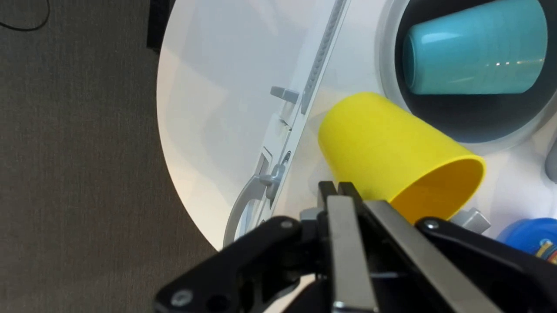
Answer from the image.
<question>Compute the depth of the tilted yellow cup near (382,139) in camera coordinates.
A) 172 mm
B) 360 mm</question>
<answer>A</answer>
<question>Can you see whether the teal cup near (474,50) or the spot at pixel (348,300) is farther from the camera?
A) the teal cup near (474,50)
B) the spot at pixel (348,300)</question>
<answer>A</answer>
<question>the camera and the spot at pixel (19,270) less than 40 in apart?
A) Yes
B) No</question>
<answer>B</answer>
